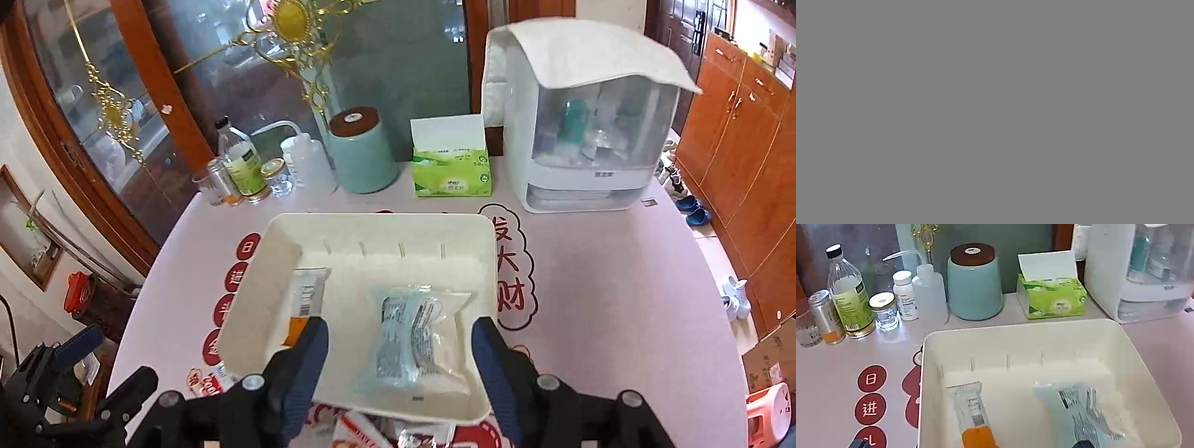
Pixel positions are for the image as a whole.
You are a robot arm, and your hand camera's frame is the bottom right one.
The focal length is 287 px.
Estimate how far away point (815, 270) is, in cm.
53.9
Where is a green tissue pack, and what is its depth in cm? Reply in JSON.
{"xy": [1051, 295], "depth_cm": 53.0}
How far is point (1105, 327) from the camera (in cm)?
42.5
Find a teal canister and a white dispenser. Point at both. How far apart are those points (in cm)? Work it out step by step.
Teal canister: pixel (975, 283), depth ≈ 51.3 cm
White dispenser: pixel (1142, 248), depth ≈ 42.6 cm
Difference across the image ≈ 31.8 cm
Depth difference = 51.3 − 42.6 = 8.7 cm
Total distance = √(difference across the image² + depth difference²) = √(31.8² + 8.7²) = 33.0 cm
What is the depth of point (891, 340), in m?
0.556
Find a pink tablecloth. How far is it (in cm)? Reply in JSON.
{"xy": [807, 407], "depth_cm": 44.9}
